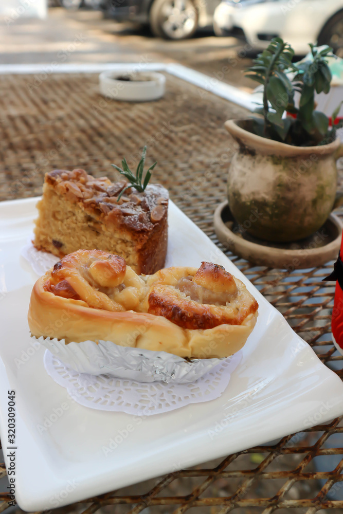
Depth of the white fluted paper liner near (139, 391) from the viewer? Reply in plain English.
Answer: I'd say 36.5 cm.
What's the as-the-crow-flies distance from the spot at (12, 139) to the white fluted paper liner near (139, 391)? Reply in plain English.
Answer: Around 38.1 cm, point to point.
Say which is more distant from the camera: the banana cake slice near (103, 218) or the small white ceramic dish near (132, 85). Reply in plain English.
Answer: The small white ceramic dish is more distant.
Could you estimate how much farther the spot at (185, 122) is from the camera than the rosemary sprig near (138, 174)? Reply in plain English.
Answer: By about 23.8 cm.
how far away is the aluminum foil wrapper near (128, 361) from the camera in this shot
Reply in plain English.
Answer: 35.6 cm or so.
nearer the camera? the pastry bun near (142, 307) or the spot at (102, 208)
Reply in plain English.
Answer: That's the pastry bun near (142, 307).
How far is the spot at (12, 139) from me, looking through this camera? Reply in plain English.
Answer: About 66.0 cm from the camera.
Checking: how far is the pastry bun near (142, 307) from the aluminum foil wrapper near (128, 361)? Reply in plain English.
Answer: 3.1 cm or so.
